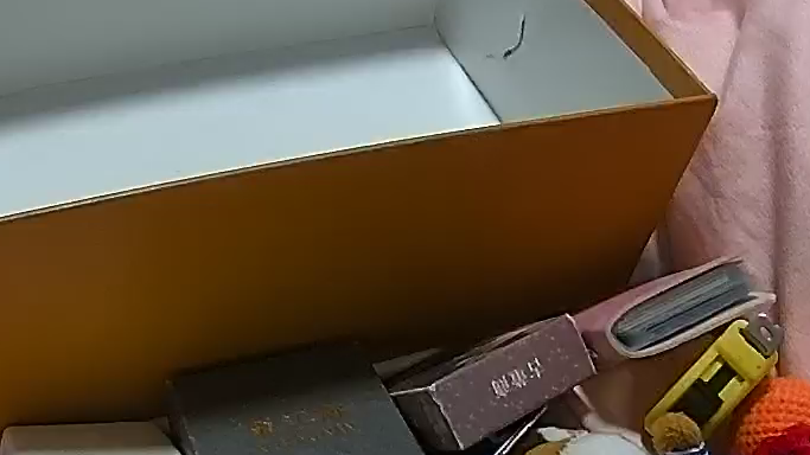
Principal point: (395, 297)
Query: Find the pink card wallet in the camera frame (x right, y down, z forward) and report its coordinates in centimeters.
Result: (10.2, 0.9, 29.3)
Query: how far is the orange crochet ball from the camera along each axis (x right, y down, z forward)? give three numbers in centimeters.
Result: (13.3, 4.6, 26.9)
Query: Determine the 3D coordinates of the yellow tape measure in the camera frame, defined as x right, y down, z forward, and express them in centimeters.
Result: (10.5, 3.2, 27.8)
